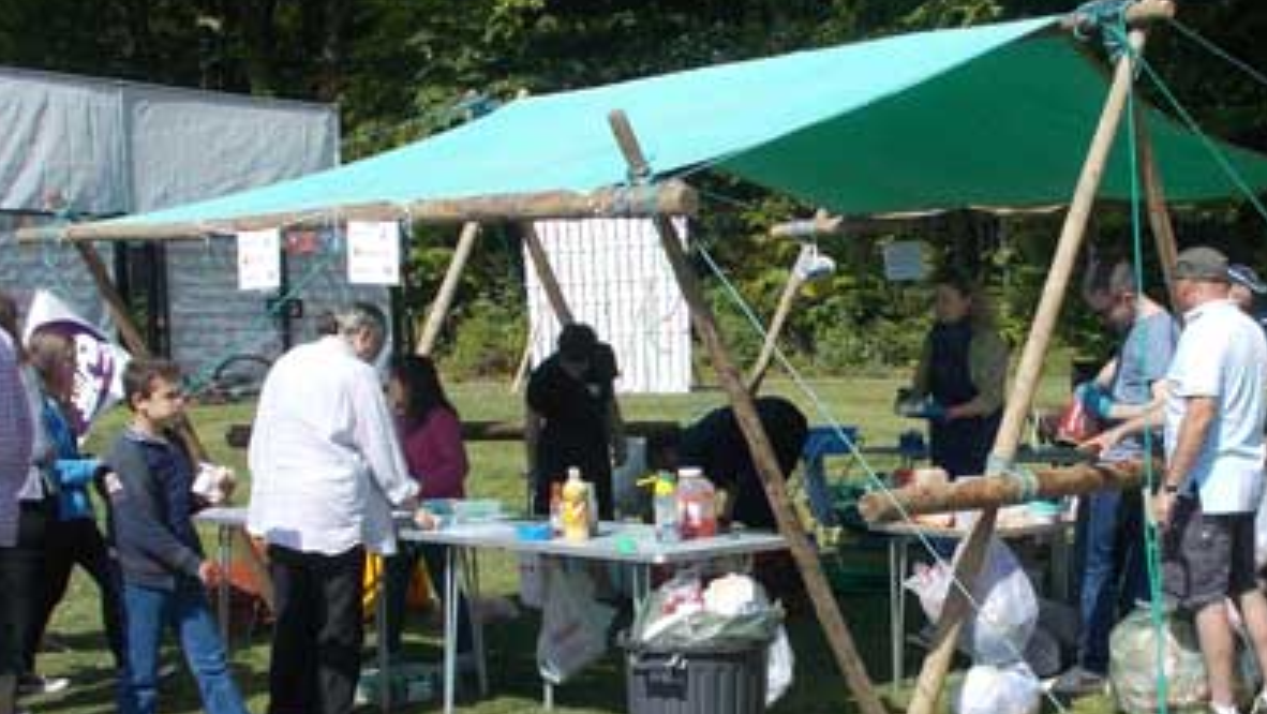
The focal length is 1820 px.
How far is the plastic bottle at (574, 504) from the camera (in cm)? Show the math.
Edges: (574, 467), (577, 541)
True size ≈ 27.8 cm
Size in pixels = √((577 − 574)² + (541 − 467)²) = 74 px
Distance from the camera = focal length × true size / size in pixels = 1820 × 27.8 / 74 = 683.7 cm
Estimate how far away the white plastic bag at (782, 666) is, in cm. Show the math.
Edges: (781, 625), (778, 703)
True size ≈ 27.4 cm
Size in pixels = √((781 − 778)² + (703 − 625)²) = 78 px
Distance from the camera = focal length × true size / size in pixels = 1820 × 27.4 / 78 = 639.3 cm
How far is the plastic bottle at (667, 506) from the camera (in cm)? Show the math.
Edges: (662, 472), (669, 541)
True size ≈ 25.7 cm
Size in pixels = √((669 − 662)² + (541 − 472)²) = 69 px
Distance from the camera = focal length × true size / size in pixels = 1820 × 25.7 / 69 = 677.9 cm
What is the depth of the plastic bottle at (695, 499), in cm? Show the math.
Edges: (695, 467), (700, 538)
True size ≈ 26.4 cm
Size in pixels = √((700 − 695)² + (538 − 467)²) = 71 px
Distance from the camera = focal length × true size / size in pixels = 1820 × 26.4 / 71 = 676.7 cm
